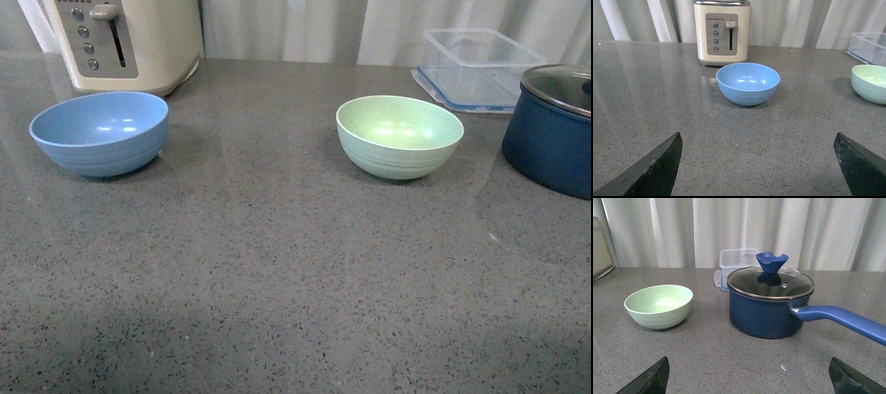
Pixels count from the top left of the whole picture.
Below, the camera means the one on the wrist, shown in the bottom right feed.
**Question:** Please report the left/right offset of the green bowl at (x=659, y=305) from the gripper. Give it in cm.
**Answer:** Just about 16.9 centimeters to the left.

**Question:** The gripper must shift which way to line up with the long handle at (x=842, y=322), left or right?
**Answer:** The long handle at (x=842, y=322)? right.

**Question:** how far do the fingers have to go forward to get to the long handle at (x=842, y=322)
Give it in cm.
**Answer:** 14.4 centimeters forward.

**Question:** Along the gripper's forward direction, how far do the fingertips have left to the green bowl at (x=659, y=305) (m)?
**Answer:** Roughly 0.327 meters.

